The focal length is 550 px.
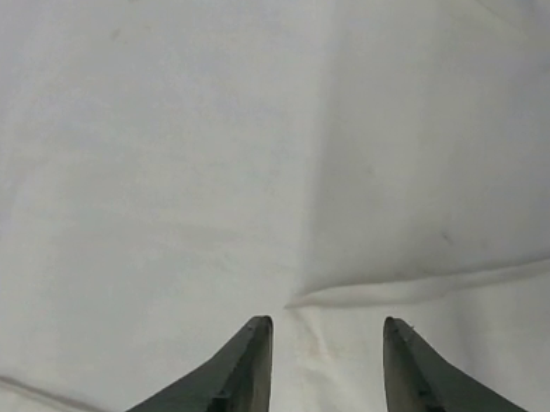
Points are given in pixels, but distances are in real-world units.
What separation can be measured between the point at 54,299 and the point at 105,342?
3.2 centimetres

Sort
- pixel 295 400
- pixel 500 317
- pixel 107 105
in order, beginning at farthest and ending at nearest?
pixel 107 105, pixel 295 400, pixel 500 317

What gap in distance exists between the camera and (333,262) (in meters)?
0.218

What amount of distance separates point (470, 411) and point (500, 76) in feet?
0.503

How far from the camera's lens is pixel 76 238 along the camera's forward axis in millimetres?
255

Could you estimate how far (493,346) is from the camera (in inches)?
7.82

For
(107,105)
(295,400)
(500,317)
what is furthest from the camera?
(107,105)

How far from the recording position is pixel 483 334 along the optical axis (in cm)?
20.0

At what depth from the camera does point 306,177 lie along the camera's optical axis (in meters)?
0.222

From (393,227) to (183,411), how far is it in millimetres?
142

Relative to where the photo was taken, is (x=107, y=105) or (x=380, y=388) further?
(x=107, y=105)

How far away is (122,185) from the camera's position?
0.248 m

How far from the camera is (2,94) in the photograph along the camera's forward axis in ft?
0.875

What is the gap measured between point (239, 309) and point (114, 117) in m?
0.099

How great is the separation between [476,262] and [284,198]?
80 millimetres

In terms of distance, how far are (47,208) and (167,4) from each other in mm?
104

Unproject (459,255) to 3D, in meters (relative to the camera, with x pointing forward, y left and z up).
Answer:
(0.203, -0.070, -0.019)

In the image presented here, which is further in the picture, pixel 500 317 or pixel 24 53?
pixel 24 53

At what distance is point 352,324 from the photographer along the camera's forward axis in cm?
21.6

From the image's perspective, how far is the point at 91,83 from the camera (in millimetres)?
252

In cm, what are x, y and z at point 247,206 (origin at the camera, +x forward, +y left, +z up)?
(23.0, 1.1, -0.1)

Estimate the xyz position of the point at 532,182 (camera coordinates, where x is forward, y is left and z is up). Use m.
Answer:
(0.195, -0.095, 0.009)

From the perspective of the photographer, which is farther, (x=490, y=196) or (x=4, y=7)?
(x=4, y=7)
